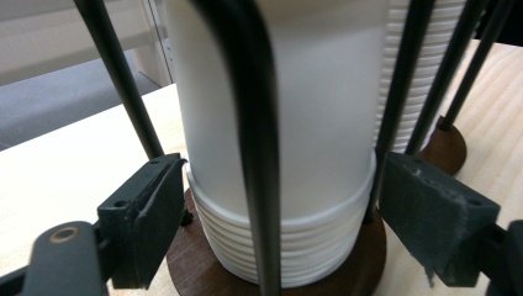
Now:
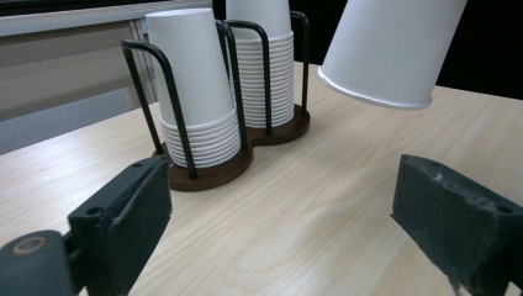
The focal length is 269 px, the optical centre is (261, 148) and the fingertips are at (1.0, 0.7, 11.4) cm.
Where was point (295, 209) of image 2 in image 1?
out of view
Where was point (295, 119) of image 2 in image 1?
[437, 138]
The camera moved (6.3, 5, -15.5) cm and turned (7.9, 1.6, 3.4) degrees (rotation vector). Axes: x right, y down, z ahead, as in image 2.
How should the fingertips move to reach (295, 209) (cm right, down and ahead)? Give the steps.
In image 1: out of view, so can't triangulate
Depth ≈ 22.0 cm
Right of the camera = (x − centre x) × depth ÷ focal length = (295 − 261) × 22.0 ÷ 269 = 2.8 cm
Down from the camera = (y − centre y) × depth ÷ focal length = (209 − 148) × 22.0 ÷ 269 = 5.0 cm
Offset = (right, down, depth) − fingertips = (2.8, 5.0, 22.0) − (1.0, 0.7, 11.4) = (1.8, 4.3, 10.6) cm
Would the fingertips close on that exact spot? no
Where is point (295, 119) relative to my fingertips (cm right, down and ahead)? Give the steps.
In image 1: (437, 138)
Lens distortion: small
With the camera's turn undone = (437, 138) rotated by (-7.9, -1.6, -3.4) degrees = (427, 165)
Shift in x = 427 − 295 = 132 px
Pixels from centre = 427 − 261 = 166 px
Depth = (focal length × move right − pixels from centre × move ahead) ÷ shift = (269 × 6.3 − 166 × (-15.5)) ÷ 132 = (1694.7 − (-2573)) ÷ 132 = 4267.7 ÷ 132 = 32.3 cm
Right of the camera = (x − centre x) × depth ÷ focal length = (295 − 261) × 32.3 ÷ 269 = 4.1 cm
Down from the camera = (y − centre y) × depth ÷ focal length = (119 − 148) × 32.3 ÷ 269 = -3.5 cm
Offset = (right, down, depth) − fingertips = (4.1, -3.5, 32.3) − (1.0, 0.7, 11.4) = (3.1, -4.2, 20.9) cm
Would the fingertips close on that exact spot? no
